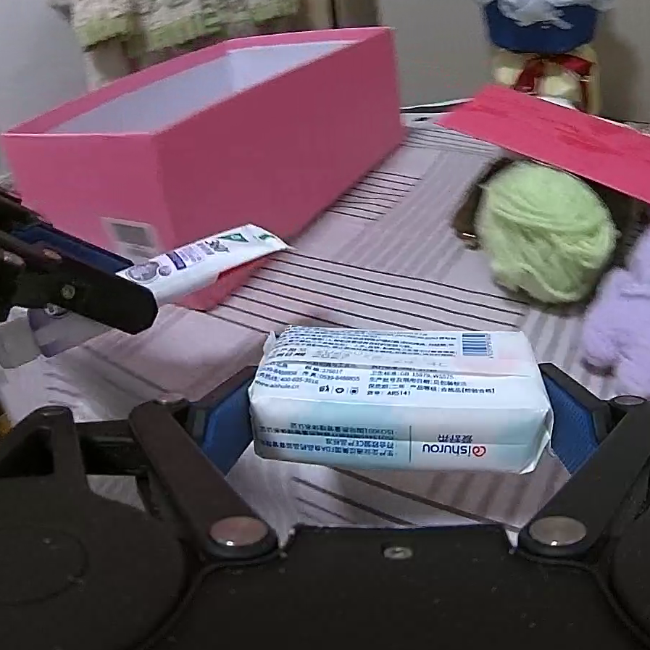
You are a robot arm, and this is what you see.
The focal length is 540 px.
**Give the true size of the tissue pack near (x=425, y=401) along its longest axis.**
0.071 m.

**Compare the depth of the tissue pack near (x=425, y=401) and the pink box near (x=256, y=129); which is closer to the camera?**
The tissue pack is closer.

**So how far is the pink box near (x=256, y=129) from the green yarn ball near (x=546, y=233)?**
My estimate is 0.178 m.

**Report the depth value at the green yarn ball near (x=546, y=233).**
The green yarn ball near (x=546, y=233) sits about 0.246 m away.

